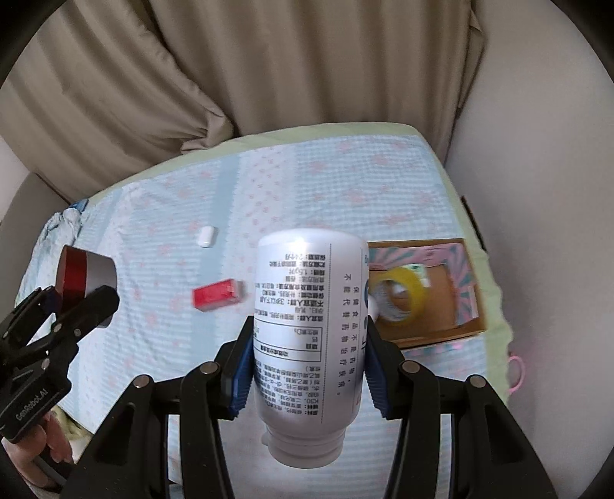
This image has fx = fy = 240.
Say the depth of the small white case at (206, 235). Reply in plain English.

Approximately 0.552 m.

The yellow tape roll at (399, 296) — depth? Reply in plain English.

0.401 m.

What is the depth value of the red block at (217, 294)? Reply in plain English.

It's roughly 0.454 m from the lens.

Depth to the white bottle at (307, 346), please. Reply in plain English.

Around 0.073 m.

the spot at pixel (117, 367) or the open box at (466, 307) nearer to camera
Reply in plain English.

Looks like the open box at (466, 307).

